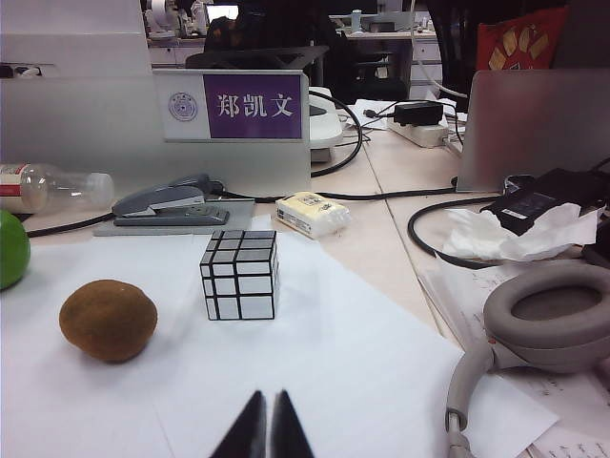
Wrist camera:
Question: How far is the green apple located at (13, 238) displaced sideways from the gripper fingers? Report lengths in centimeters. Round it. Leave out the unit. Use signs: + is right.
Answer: -28

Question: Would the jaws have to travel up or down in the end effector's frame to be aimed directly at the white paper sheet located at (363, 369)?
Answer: down

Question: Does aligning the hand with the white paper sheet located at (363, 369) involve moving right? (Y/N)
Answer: Y

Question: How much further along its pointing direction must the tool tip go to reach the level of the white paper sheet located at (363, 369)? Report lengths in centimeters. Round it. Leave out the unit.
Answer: 16

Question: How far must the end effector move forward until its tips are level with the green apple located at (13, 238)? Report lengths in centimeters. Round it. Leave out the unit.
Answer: 28

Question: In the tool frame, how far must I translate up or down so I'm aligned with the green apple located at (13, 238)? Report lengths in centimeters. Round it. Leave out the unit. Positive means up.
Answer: -14

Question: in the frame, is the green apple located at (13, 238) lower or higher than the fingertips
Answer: higher

